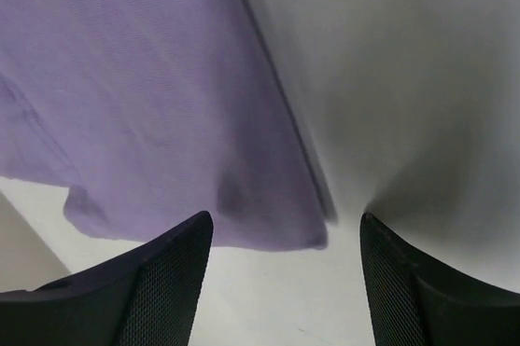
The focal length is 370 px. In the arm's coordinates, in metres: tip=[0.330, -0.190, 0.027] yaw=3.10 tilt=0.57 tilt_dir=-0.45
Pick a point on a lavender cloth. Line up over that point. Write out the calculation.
Lavender cloth: pixel (142, 103)
Spot straight below the gripper: (298, 201)
Offset right in the image: about -0.083 m
Offset up in the image: about 0.026 m
Image right, in the arm's axes = (cos(yaw), sin(yaw)) = (cos(3.10), sin(3.10)) = (-0.999, 0.042)
Image up, in the arm's axes = (-sin(yaw), cos(yaw)) = (-0.042, -0.999)
Move = offset right * image right + offset up * image up = -0.083 * (-0.999, 0.042) + 0.026 * (-0.042, -0.999) = (0.082, -0.029) m
Target = tip + move = (0.330, -0.190) + (0.082, -0.029) = (0.412, -0.219) m
Length of the move = sqrt(0.082^2 + (-0.029)^2) = 0.087 m
Already lined up (within 0.02 m)? 0.087 >= 0.02, so no
